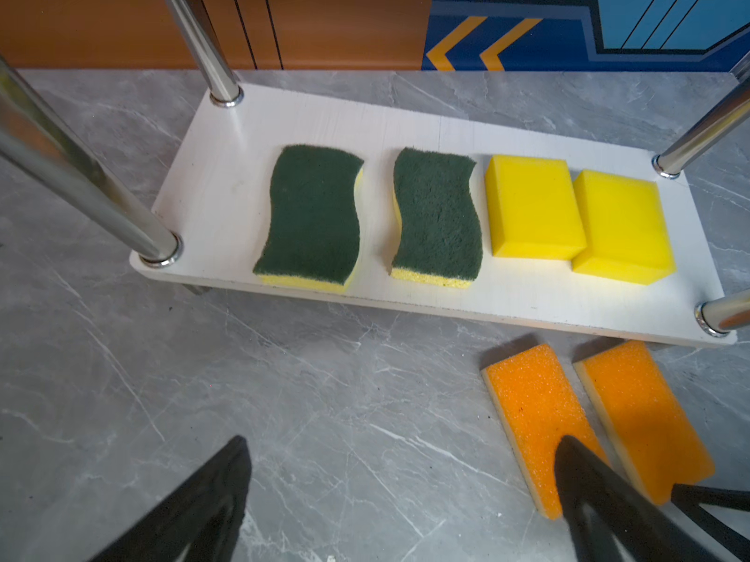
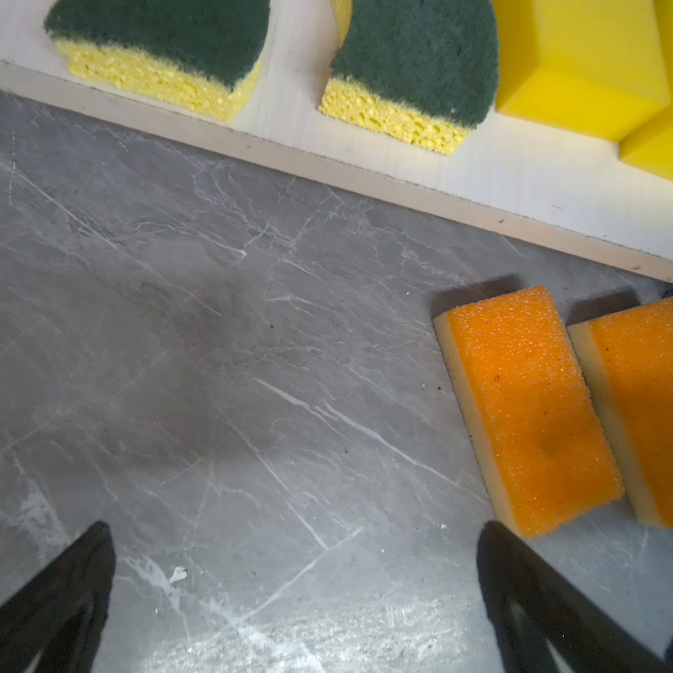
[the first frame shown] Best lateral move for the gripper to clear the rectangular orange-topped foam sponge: left.
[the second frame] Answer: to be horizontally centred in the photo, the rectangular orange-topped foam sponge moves left.
